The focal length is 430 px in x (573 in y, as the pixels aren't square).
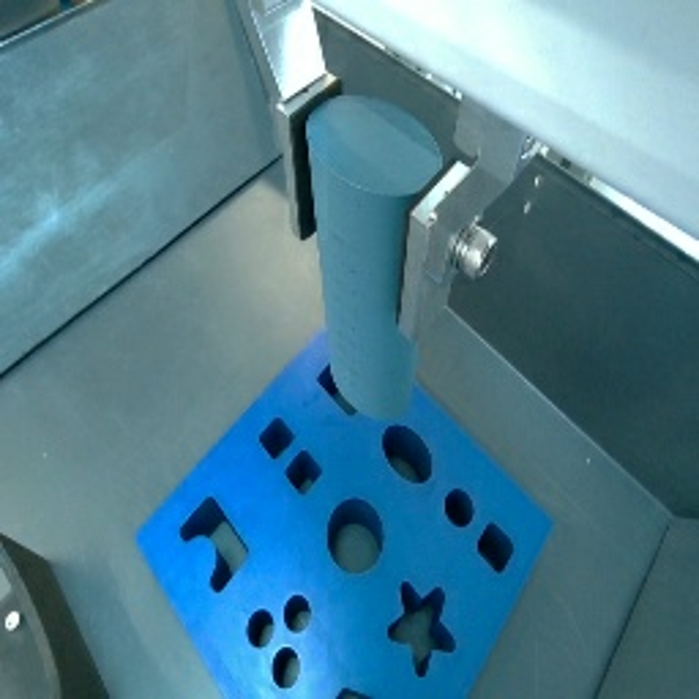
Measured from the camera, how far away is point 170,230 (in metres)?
0.521

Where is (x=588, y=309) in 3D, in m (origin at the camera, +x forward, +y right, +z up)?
(0.347, 0.202, 0.024)

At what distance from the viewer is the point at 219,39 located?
0.533 meters

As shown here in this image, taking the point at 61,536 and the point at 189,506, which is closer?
the point at 189,506

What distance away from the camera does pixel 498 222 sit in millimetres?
375

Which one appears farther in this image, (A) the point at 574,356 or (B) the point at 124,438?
(B) the point at 124,438

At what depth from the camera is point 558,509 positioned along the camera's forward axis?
38.1 cm

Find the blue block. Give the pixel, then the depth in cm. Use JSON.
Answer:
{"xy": [528, 506], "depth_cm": 33.2}

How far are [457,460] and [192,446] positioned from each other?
0.804ft

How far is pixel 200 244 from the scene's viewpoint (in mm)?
522

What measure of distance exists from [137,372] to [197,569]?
0.198 m

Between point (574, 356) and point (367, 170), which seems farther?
point (574, 356)

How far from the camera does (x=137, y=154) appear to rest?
1.627 feet

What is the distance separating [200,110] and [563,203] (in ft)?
1.408

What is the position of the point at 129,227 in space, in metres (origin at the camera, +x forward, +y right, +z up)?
(0.499, -0.250, 0.107)

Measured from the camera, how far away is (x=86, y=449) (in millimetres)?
406

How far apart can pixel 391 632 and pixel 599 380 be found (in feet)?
0.785

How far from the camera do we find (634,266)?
303mm

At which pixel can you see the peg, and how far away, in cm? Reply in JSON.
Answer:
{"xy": [364, 274], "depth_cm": 13.0}
